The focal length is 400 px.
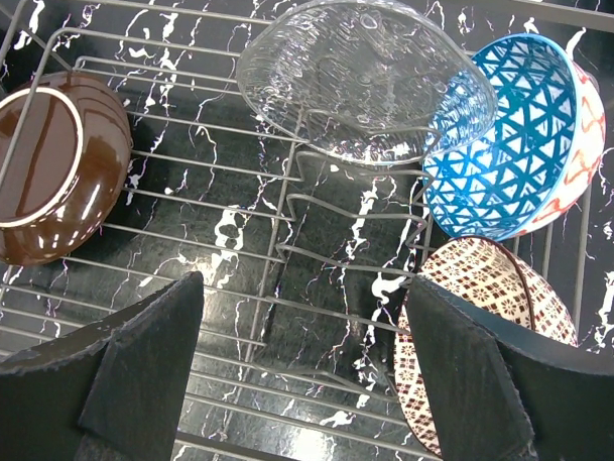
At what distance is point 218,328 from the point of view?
0.300m

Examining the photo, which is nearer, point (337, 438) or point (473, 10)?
point (337, 438)

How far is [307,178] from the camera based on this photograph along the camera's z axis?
318mm

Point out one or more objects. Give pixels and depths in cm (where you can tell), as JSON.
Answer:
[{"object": "beige patterned bowl", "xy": [485, 273], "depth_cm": 23.8}, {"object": "blue patterned bowl", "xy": [508, 138], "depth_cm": 26.7}, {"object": "clear glass bowl", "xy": [367, 78]}, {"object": "rack floor", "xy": [278, 251], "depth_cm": 30.7}, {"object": "plate", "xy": [49, 180], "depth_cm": 27.9}]

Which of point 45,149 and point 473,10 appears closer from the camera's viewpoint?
point 45,149

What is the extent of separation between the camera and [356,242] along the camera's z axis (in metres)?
0.306

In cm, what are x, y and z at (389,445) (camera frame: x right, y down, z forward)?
(5.3, 13.7, 24.9)

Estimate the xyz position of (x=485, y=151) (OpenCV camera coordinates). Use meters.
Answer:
(0.125, -0.055, 0.277)

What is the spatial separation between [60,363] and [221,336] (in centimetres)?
24.1

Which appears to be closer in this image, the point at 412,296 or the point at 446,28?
the point at 412,296

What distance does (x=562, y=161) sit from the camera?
0.764 feet

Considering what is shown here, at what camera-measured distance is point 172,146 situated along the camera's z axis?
0.330 meters

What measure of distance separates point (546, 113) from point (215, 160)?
0.784 ft

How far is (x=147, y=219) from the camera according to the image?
31.9cm

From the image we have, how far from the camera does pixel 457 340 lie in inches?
3.88

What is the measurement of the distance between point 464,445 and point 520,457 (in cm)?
2.5

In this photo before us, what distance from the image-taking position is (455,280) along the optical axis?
0.826ft

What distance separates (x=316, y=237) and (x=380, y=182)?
6.8 cm
